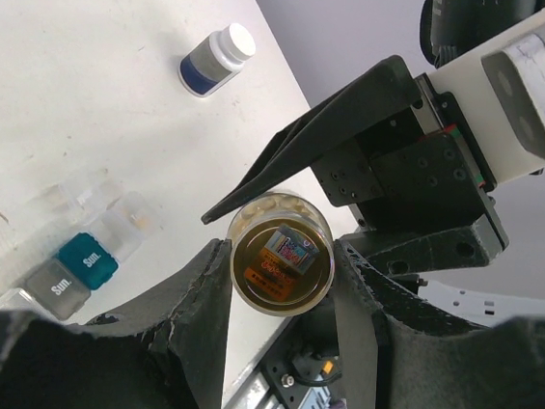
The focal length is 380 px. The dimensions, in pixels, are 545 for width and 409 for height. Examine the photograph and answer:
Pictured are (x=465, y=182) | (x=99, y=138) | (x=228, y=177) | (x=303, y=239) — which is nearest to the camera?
(x=303, y=239)

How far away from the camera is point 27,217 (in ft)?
0.927

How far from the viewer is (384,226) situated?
22.1 centimetres

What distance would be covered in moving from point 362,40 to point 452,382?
65.0 cm

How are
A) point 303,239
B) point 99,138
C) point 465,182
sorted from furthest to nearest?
1. point 99,138
2. point 465,182
3. point 303,239

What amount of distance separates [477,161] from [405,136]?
0.035 meters

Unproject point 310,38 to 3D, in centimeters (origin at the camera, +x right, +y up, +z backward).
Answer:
(6.5, 28.5, -64.1)

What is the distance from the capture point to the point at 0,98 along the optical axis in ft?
0.961

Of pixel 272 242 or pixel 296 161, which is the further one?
pixel 296 161

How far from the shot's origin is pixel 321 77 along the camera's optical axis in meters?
0.658

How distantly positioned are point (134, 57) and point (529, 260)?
65.4 cm

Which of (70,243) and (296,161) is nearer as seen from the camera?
(296,161)

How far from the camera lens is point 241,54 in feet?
1.309

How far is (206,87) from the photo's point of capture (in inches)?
17.13

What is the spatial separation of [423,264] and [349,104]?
0.083m

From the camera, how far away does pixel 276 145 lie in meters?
0.229

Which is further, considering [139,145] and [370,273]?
[139,145]

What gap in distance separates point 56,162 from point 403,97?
0.278 metres

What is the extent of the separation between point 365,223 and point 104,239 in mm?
216

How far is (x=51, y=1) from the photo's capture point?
0.348 m

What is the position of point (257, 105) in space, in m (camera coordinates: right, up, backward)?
(-0.021, 0.138, -0.530)

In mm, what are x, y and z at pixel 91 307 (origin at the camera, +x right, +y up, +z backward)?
(-141, -80, -296)

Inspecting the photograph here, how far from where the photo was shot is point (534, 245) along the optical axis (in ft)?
1.941
